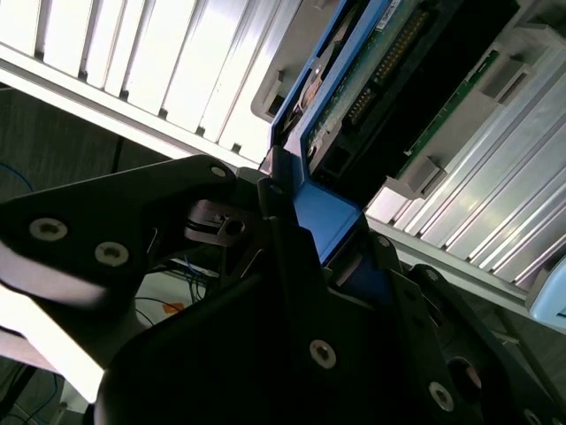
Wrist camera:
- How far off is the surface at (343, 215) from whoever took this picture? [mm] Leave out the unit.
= 131
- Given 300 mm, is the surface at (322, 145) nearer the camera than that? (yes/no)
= yes
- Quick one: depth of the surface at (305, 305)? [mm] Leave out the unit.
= 74
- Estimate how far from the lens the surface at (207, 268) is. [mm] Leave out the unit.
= 1201
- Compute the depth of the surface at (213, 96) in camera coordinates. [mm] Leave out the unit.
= 337
